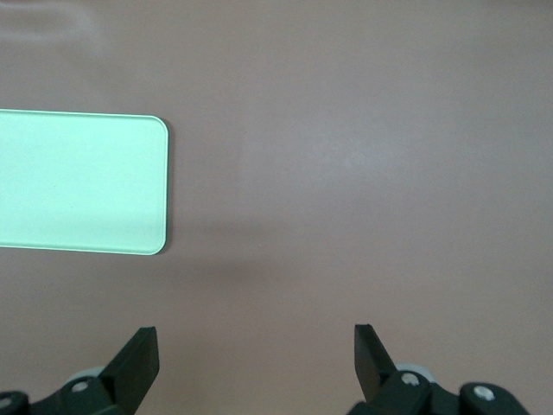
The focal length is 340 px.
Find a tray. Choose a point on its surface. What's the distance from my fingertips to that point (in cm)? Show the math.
Where the fingertips would meet: at (256, 330), depth ≈ 16.4 cm
Tray: at (83, 176), depth ≈ 64.2 cm
Ahead = object depth - fingertip depth = 64.2 - 16.4 = 47.8 cm
Right of the fingertips ≈ -36.7 cm
Down from the fingertips ≈ -12.2 cm
Distance = √(ahead² + right² + down²) = √(47.8² + (-36.7)² + (-12.2)²) = 61.5 cm
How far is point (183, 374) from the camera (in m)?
0.675
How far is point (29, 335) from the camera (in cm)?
67.9
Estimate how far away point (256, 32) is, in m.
0.612
